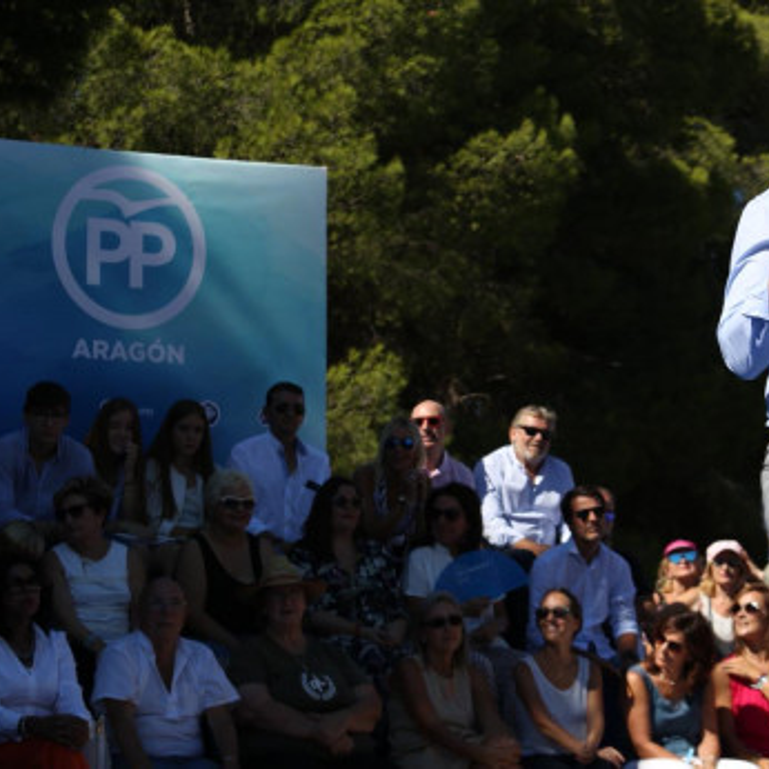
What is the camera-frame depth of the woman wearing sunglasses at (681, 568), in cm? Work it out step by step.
Edges: (685, 539), (672, 603)
Real size parallel to the image plane ≈ 35.5 cm
Size in pixels = sqrt((685 - 672)^2 + (603 - 539)^2) = 65 px
Focal length ≈ 1800 px
Depth = focal length * real size / size in pixels = 1800 * 35.5 / 65 = 983.1 cm
